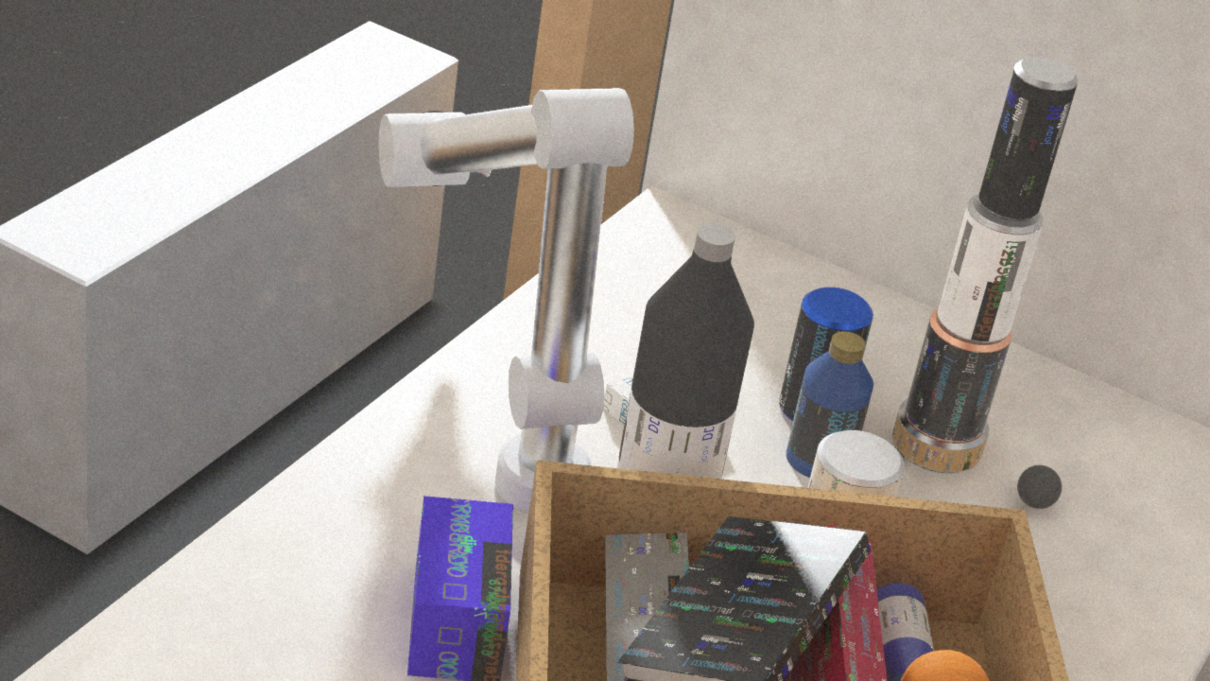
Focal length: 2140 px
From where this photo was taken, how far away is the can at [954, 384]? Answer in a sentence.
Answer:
From the viewpoint of this photo, the can at [954, 384] is 1.90m away.
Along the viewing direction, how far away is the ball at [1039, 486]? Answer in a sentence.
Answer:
The ball at [1039, 486] lies at roughly 1.91m from the camera.
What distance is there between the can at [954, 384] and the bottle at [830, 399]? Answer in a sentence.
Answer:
The vector from the can at [954, 384] to the bottle at [830, 399] has a length of 0.12m.
